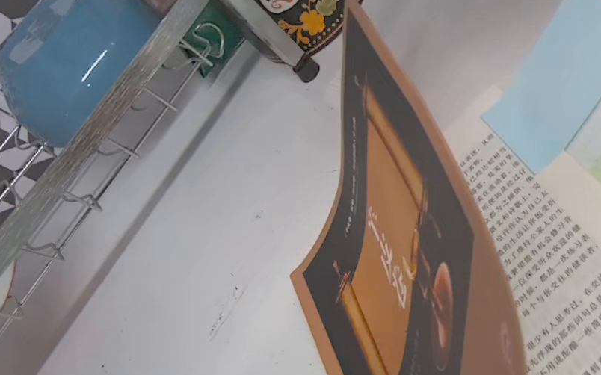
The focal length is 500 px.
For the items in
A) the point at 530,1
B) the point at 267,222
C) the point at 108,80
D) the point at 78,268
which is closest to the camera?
the point at 530,1

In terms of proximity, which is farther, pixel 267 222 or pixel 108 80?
pixel 108 80

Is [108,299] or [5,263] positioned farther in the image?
[108,299]

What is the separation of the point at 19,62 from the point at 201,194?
0.431 ft

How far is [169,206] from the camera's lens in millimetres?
389

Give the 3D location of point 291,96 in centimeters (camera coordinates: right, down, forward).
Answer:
(-0.2, -5.6, 35.6)

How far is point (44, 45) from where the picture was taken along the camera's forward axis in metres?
0.379

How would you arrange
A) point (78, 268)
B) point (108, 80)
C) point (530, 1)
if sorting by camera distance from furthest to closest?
point (78, 268)
point (108, 80)
point (530, 1)

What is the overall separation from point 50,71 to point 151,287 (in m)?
0.139

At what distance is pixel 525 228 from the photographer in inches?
7.98

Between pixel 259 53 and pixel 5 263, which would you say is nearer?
pixel 5 263

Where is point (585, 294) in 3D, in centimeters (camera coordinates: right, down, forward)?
(11.0, 4.0, 17.4)

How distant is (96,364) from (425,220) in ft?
0.902

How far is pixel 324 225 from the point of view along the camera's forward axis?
28.1cm

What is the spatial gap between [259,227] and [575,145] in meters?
0.190

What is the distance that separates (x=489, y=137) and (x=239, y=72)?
8.84 inches

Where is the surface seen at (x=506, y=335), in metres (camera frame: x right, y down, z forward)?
(0.040, 0.028, 0.091)

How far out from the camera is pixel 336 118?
0.317 metres

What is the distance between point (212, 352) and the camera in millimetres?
301

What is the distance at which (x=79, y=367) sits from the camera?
37.1cm

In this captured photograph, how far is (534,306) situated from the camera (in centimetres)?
18.7

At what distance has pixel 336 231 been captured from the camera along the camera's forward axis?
0.883ft

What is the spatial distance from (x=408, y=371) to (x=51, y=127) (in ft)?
0.931
